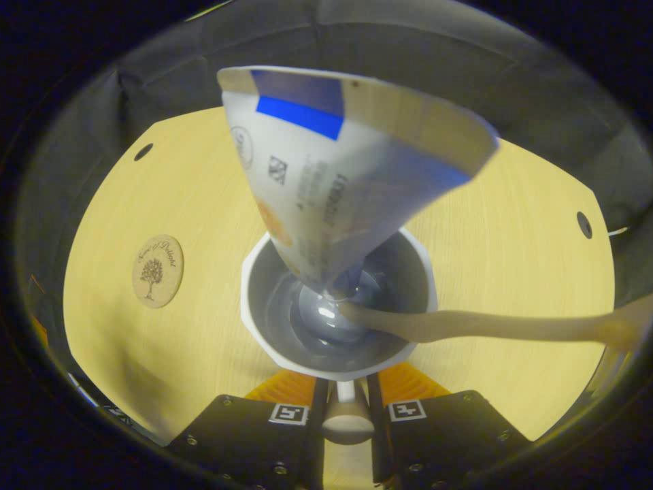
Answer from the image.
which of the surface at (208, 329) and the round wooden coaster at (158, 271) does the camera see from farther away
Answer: the round wooden coaster at (158, 271)
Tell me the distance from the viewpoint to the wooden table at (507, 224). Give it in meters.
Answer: approx. 0.215 meters
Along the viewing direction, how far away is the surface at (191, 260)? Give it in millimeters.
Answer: approx. 244 millimeters
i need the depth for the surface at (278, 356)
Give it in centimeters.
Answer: approx. 8.6 centimeters
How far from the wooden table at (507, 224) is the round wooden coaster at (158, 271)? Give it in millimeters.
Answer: approx. 486 millimeters
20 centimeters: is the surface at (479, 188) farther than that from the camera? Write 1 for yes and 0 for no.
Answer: 1
